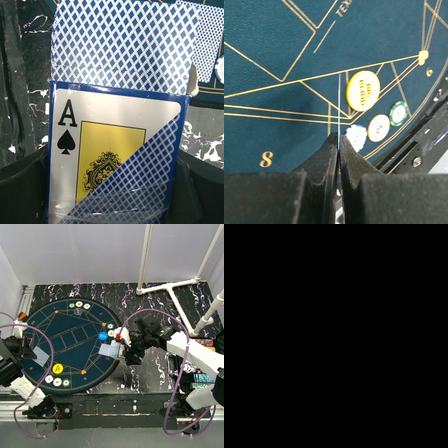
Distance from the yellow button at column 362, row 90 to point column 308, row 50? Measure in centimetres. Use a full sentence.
The Euclidean distance from point column 308, row 50 to the yellow button at column 362, row 90 measures 8.4cm.
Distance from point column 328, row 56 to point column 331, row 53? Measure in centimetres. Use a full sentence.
The Euclidean distance from point column 331, row 53 to point column 328, row 56 measures 0.5cm.
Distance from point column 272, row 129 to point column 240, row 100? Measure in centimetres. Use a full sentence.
The Euclidean distance from point column 240, row 100 to point column 272, row 129 measures 4.1cm.
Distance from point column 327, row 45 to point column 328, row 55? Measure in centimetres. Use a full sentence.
The Euclidean distance from point column 328, row 55 to point column 327, row 45 measures 1.0cm.
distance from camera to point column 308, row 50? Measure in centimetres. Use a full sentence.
The range from the camera to point column 308, row 50 is 20.0cm.
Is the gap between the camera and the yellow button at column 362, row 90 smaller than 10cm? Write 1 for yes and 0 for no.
0
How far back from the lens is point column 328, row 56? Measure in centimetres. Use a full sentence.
The z-distance from the camera to point column 328, row 56 is 21.4cm.
